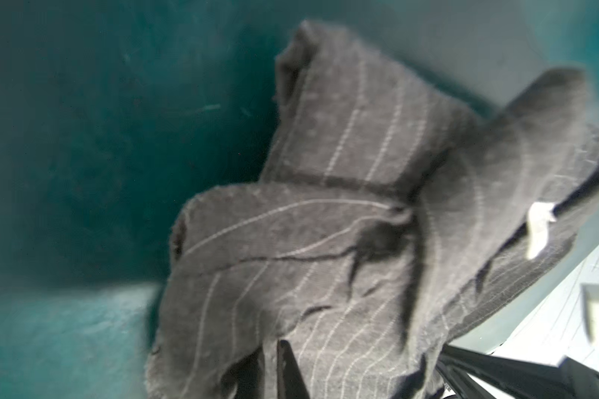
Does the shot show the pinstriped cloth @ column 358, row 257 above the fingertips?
Yes.
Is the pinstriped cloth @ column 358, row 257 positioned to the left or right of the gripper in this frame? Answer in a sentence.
Relative to the end effector, the pinstriped cloth @ column 358, row 257 falls on the right.
